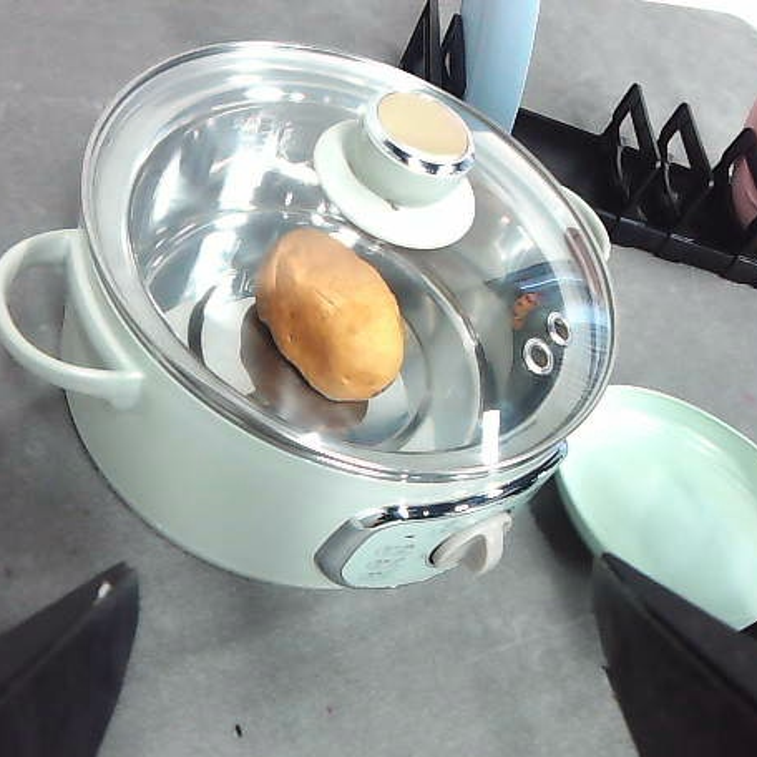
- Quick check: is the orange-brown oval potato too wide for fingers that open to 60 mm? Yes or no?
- yes
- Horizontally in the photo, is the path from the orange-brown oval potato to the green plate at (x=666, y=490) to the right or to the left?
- right
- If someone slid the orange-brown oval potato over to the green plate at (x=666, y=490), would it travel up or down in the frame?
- down
